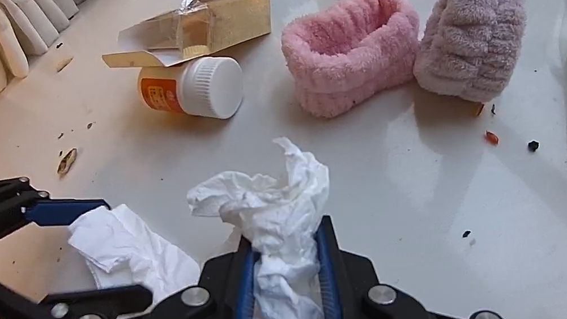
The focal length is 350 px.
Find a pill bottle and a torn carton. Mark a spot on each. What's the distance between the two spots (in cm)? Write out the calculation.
Pill bottle: pixel (205, 88), depth: about 20.6 cm
Torn carton: pixel (208, 24), depth: about 21.2 cm
Difference across the image: about 4.4 cm
Depth difference = 21.2 - 20.6 = 0.6 cm
Distance = sqrt(difference across the image^2 + depth difference^2) = sqrt(4.4^2 + 0.6^2) = 4.4 cm
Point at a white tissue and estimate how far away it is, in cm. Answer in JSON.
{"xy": [277, 213], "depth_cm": 10.1}
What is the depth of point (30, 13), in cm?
39.4
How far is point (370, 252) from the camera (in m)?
0.160
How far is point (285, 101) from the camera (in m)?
0.228
